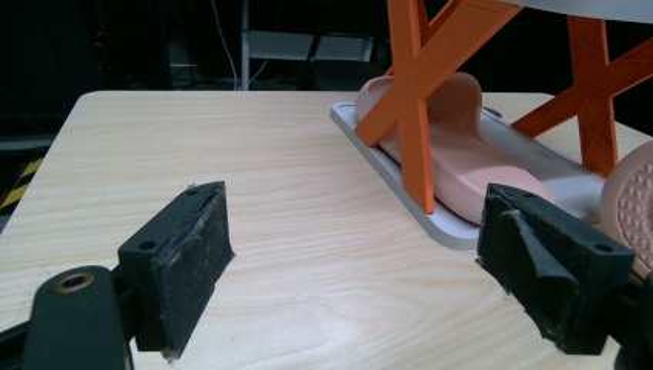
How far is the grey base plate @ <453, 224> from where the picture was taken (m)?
Approximately 0.257 m.
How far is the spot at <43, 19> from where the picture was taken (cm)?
Approximately 117.2 cm.
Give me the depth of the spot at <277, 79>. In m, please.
Approximately 2.156 m.
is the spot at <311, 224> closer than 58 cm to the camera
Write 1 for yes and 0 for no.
1
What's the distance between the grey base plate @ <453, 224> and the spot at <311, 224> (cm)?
Approximately 10.9 cm.
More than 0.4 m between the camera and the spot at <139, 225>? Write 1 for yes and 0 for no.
0
